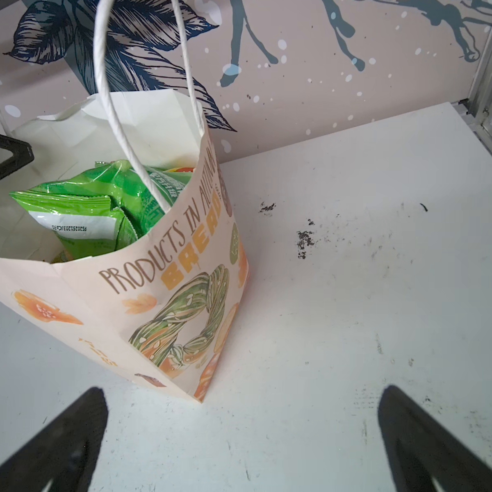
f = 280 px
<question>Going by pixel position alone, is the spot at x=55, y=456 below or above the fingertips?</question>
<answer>Below.</answer>
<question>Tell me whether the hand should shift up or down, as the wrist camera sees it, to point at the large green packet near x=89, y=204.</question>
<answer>Up.</answer>
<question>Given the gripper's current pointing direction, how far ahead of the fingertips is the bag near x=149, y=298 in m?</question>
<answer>0.091 m.</answer>
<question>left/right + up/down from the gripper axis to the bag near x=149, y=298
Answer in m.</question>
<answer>Left by 0.062 m, down by 0.030 m.</answer>
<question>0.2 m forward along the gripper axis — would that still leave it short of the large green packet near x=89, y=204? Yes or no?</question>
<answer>No.</answer>
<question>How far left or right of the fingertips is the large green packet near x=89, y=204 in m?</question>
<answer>Left by 0.121 m.</answer>
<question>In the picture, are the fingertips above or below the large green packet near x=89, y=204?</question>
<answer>Below.</answer>
